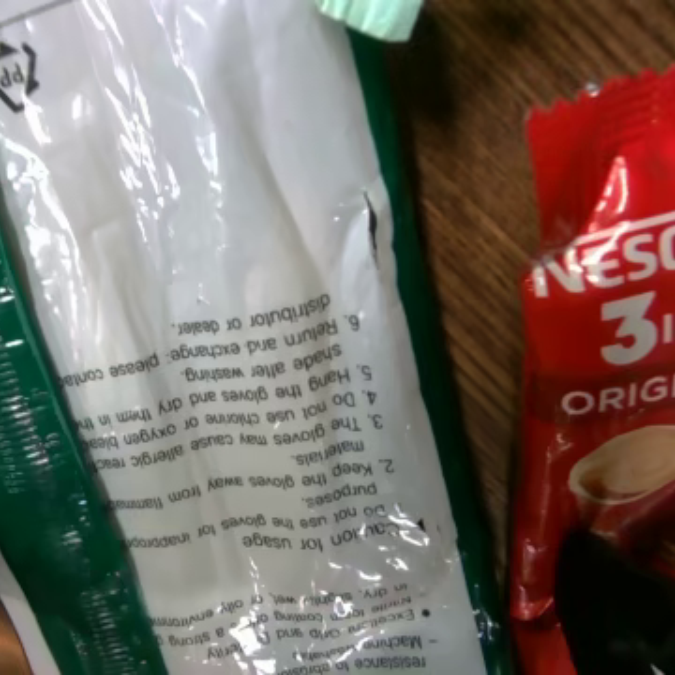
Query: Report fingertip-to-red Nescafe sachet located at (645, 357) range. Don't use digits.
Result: Sixty-one millimetres
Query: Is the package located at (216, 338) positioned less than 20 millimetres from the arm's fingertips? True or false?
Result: False
